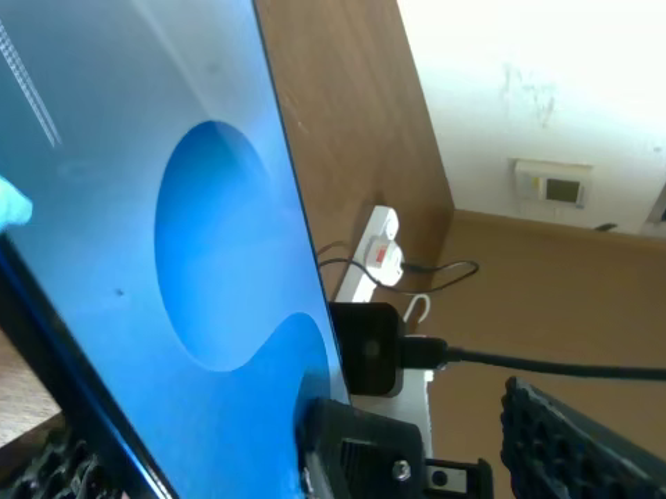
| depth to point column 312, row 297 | 12.0 cm |
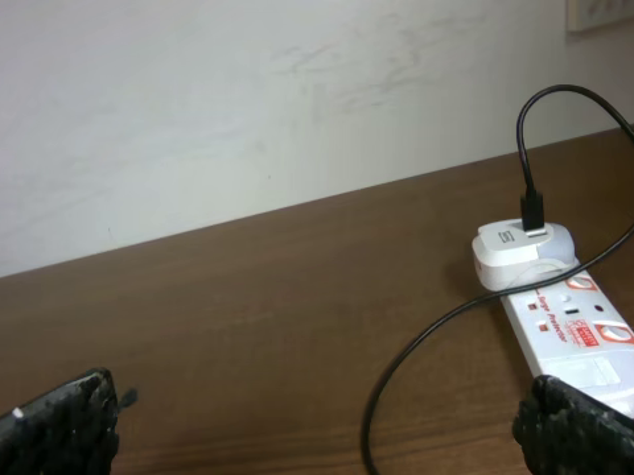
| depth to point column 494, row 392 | 28.0 cm |
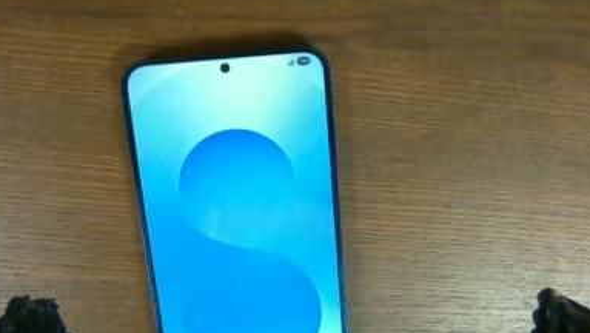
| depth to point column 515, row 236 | 21.4 cm |
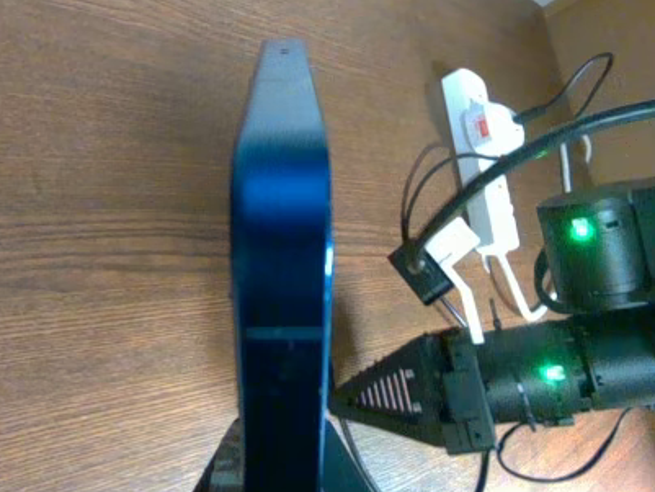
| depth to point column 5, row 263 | 24.7 cm |
